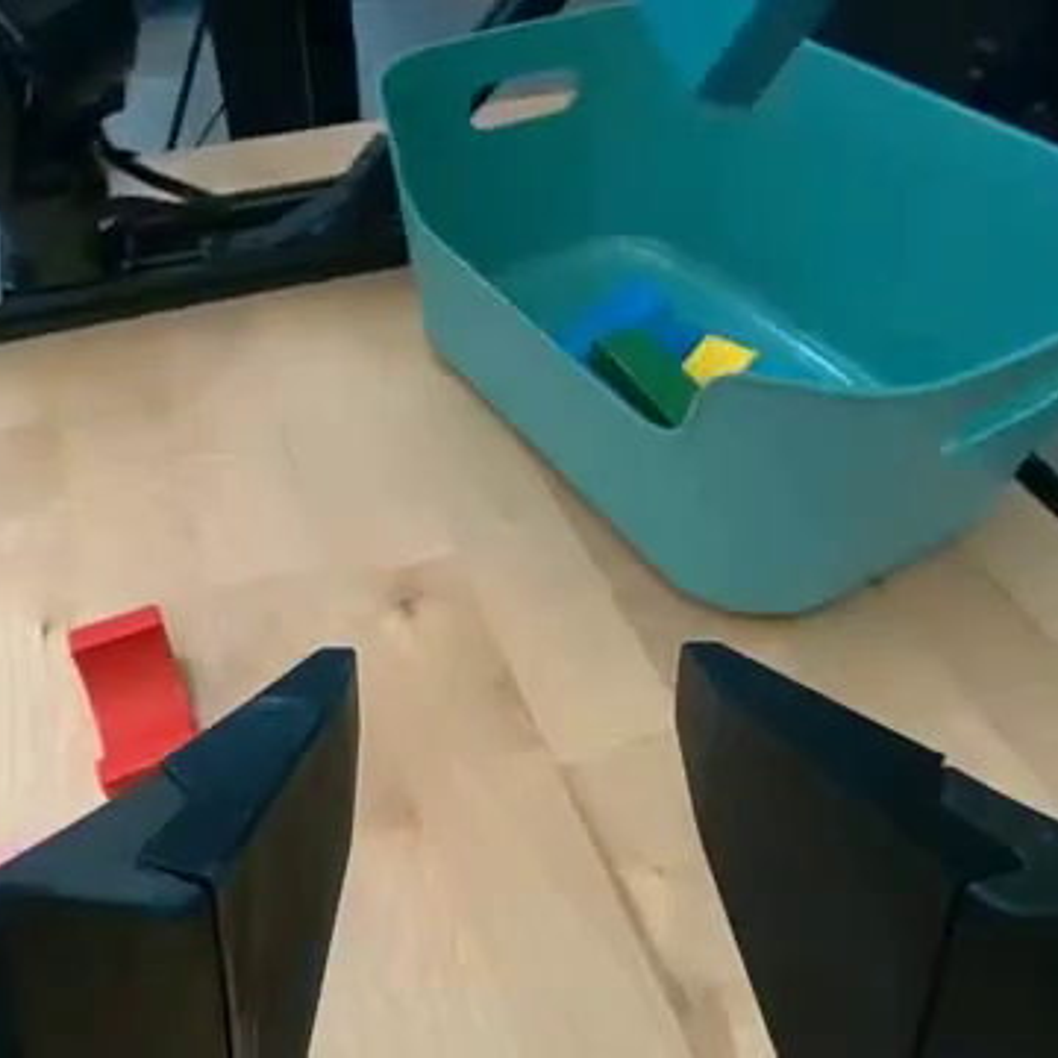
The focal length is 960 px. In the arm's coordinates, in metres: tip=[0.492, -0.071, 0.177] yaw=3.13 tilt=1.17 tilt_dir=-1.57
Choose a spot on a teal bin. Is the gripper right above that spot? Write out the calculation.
Teal bin: at (774, 265)
Where the gripper would land: below the image
Offset right in the image ≈ 0.152 m
Offset up in the image ≈ 0.358 m
Image right, in the arm's axes = (cos(yaw), sin(yaw)) = (cos(3.13), sin(3.13)) = (-1.000, 0.012)
Image up, in the arm's axes = (-sin(yaw), cos(yaw)) = (-0.012, -1.000)
Move = offset right × image right + offset up × image up = 0.152 × (-1.000, 0.012) + 0.358 × (-0.012, -1.000) = (-0.156, -0.356) m
Target = tip + move = (0.492, -0.071) + (-0.156, -0.356) = (0.336, -0.427) m
Length of the move = √((-0.156)² + (-0.356)²) = 0.389 m
Lined up (within 0.02 m)? 0.389 ≥ 0.02, so no
